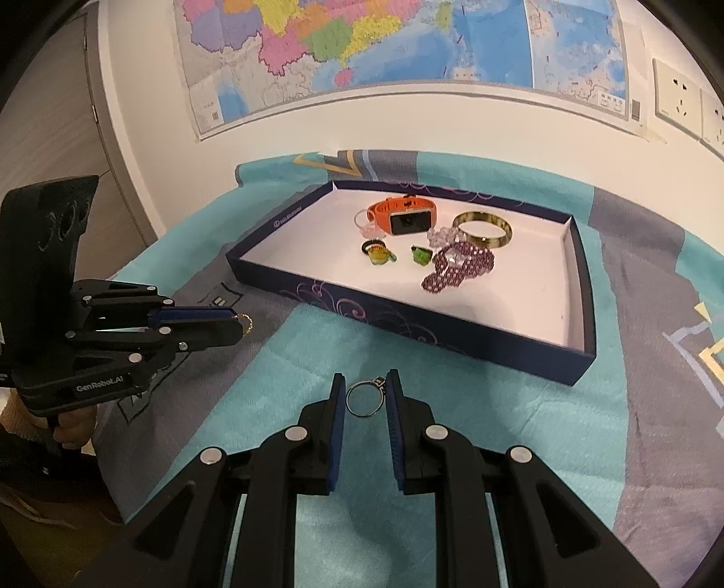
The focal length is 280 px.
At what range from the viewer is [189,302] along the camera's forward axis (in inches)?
9.71

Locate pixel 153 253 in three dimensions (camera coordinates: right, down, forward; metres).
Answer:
(-0.359, -0.101, 0.367)

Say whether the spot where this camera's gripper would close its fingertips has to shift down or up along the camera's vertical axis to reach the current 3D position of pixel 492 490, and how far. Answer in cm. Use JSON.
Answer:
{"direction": "down", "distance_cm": 1.7}

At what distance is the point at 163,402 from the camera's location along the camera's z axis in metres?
0.164

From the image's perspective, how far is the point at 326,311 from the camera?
20.8 cm

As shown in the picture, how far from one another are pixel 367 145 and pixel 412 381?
389mm

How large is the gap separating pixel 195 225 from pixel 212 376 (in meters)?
0.354

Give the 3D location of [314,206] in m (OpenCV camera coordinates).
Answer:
(-0.061, -0.132, 0.324)

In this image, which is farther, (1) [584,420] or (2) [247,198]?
(2) [247,198]

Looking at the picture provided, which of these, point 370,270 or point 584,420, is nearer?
point 584,420

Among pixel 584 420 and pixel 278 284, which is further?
pixel 278 284

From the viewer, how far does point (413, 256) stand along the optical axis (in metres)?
0.229

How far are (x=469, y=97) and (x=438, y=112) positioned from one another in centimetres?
5.2

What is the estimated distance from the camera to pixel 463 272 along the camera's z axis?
201 mm

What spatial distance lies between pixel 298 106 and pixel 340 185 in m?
0.227

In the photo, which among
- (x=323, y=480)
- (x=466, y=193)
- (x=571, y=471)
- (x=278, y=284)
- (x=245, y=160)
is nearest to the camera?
(x=323, y=480)

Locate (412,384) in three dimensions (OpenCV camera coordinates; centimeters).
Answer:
(2.9, 4.2, 15.6)

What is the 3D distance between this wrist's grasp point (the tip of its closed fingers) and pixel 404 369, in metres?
0.042

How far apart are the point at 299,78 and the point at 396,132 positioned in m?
0.209

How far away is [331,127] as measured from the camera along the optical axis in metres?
0.396

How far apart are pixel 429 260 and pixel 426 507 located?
0.182 m

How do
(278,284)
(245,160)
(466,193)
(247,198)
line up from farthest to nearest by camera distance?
(245,160)
(247,198)
(466,193)
(278,284)

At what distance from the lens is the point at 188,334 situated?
13.5cm

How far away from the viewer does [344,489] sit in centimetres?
11.8

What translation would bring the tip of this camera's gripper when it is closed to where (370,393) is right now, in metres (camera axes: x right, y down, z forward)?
(0.003, 0.010, 0.027)

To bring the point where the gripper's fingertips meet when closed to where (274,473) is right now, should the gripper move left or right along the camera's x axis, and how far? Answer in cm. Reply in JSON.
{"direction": "left", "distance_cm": 2.4}

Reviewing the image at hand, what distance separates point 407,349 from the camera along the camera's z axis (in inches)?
6.83
